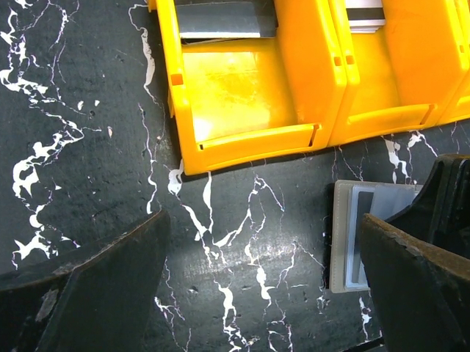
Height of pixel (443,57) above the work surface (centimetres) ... 6
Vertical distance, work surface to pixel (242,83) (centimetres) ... 0
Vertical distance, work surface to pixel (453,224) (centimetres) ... 11
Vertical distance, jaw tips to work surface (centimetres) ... 13
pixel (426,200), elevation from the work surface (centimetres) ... 10
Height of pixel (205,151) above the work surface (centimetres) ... 4
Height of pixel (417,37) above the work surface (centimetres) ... 4
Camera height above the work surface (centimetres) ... 27
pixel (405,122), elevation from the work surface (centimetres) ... 4
